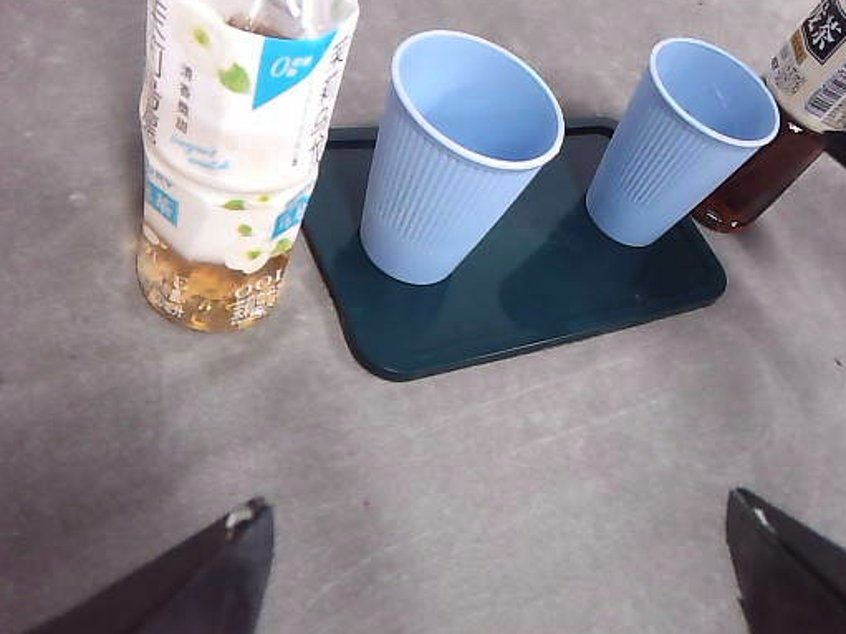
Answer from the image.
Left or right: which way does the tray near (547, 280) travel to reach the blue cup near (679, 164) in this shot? right
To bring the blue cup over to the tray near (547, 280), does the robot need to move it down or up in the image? down
